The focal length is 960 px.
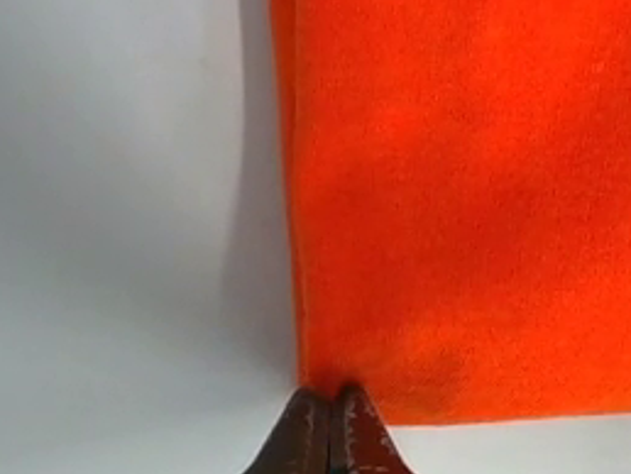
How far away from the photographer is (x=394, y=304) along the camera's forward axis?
5.81 inches

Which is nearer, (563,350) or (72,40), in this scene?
(72,40)

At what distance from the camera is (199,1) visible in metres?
0.13

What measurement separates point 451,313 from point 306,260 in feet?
0.08

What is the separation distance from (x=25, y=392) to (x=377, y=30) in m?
0.07

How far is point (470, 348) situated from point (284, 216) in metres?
0.04

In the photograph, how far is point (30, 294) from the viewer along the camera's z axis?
0.447ft

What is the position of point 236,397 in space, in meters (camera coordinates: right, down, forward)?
(-0.013, 0.026, 0.152)

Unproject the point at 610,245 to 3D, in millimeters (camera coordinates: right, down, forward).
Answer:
(47, 1, 151)

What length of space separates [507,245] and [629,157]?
0.077ft

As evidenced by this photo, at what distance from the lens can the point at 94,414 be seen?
145mm

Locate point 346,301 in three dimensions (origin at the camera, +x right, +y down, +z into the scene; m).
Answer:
(0.005, 0.010, 0.147)

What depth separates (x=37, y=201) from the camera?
132 millimetres

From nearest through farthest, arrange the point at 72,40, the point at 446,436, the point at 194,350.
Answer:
the point at 72,40 < the point at 194,350 < the point at 446,436

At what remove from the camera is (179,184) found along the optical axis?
138 millimetres

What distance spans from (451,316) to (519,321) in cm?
1.1

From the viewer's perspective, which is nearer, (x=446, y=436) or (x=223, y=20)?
(x=223, y=20)

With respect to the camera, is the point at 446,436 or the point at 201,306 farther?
the point at 446,436

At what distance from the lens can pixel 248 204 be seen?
0.467 ft

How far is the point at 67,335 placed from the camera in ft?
0.46

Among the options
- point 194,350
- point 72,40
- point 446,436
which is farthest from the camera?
point 446,436

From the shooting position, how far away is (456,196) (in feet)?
0.47
